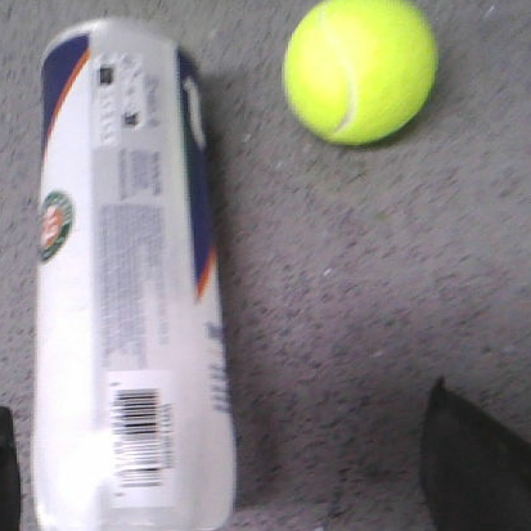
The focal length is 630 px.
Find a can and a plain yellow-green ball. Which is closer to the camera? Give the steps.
Can: at (133, 441), depth ≈ 21.3 cm
Plain yellow-green ball: at (361, 52), depth ≈ 26.1 cm
Compare the depths: 21.3 < 26.1
Closer to the camera: can
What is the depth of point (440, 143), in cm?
30.4
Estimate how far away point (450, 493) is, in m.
0.103
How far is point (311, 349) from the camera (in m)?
0.281
